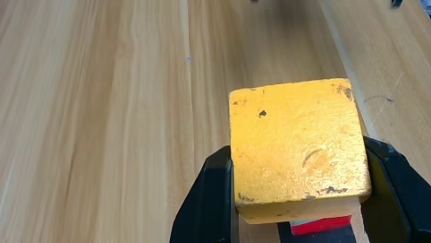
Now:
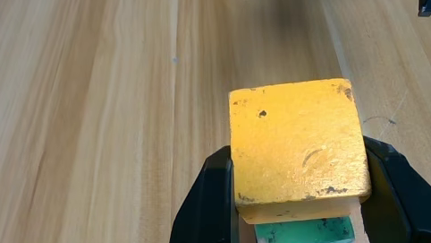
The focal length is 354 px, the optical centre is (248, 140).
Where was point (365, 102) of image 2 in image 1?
[364, 85]
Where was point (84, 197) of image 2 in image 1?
[115, 183]
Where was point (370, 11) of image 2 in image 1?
[364, 5]
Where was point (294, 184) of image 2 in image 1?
moved
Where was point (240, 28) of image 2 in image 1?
[247, 27]
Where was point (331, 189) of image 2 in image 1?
moved
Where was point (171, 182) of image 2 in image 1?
[194, 164]
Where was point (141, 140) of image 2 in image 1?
[164, 130]
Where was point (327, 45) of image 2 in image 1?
[327, 37]
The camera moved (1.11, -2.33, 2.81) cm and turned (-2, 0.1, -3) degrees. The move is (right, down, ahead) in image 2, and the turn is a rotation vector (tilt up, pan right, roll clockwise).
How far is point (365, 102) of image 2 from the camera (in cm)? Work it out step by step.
In image 1: (364, 85)
Lens distortion: small
Without the rotation = (364, 85) rotated by (2, -0.1, 3) degrees = (367, 78)
Parallax in y = 78 − 102 = -24 px
Pixels from centre = 78 − 140 = -62 px
Depth = (focal length × move down − pixels from centre × move ahead) ÷ parallax = (354 × (-2.33) − (-62) × 2.81) ÷ (-24) = (-824.82 − (-174.22)) ÷ (-24) = -650.6 ÷ (-24) = 27.1 cm
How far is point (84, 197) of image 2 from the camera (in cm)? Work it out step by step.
In image 1: (115, 183)
Lens distortion: small
Without the rotation = (115, 183) rotated by (2, -0.1, 3) degrees = (113, 164)
Parallax in y = 164 − 197 = -33 px
Pixels from centre = 164 − 140 = 24 px
Depth = (focal length × move down − pixels from centre × move ahead) ÷ parallax = (354 × (-2.33) − 24 × 2.81) ÷ (-33) = (-824.82 − 67.44) ÷ (-33) = -892.26 ÷ (-33) = 27.0 cm
